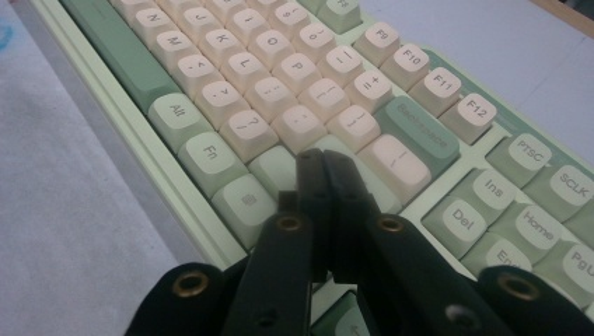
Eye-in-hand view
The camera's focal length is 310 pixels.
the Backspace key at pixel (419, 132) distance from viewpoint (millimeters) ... 126
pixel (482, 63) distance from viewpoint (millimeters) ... 218
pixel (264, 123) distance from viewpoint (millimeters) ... 121
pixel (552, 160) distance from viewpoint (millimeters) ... 126
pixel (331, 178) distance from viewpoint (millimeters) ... 85
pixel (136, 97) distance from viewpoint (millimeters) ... 125
